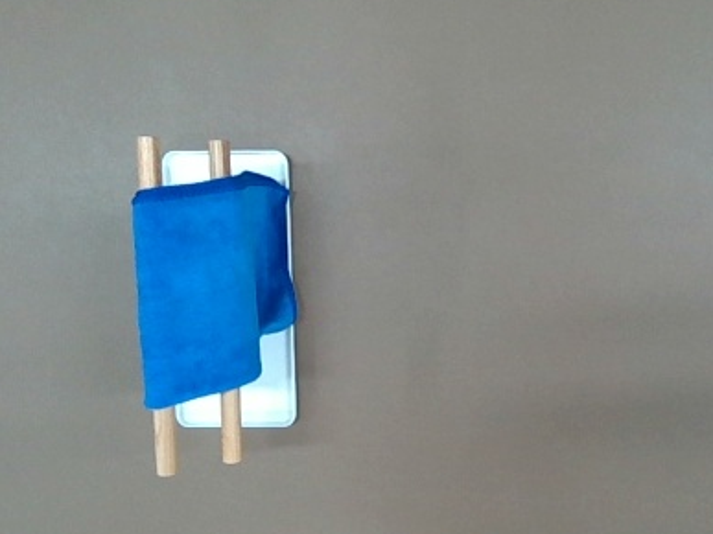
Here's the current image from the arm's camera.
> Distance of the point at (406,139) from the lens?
That's 62.2 cm.
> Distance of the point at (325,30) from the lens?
That's 62.5 cm.
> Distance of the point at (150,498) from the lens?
That's 66.1 cm.
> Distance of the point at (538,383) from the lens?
That's 61.9 cm.
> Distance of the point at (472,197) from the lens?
That's 61.8 cm.
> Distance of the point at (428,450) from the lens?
That's 63.2 cm.
